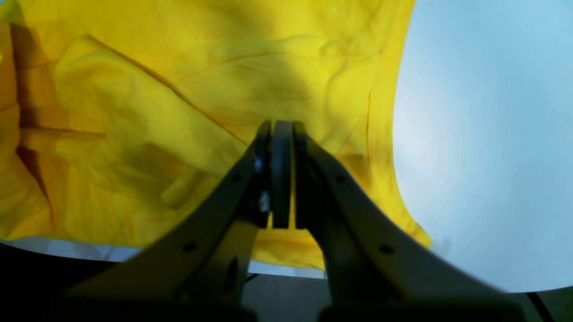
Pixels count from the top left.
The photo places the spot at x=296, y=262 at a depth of 19.2 cm.
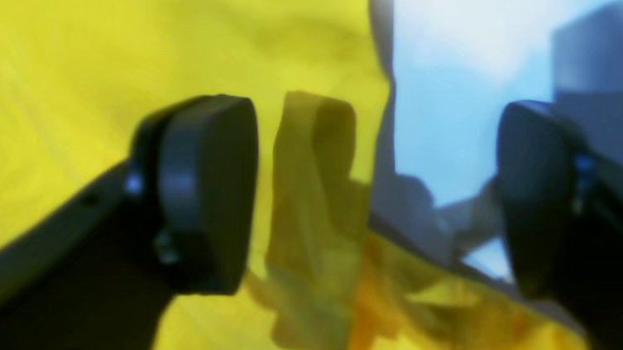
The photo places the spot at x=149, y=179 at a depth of 8.1 cm.
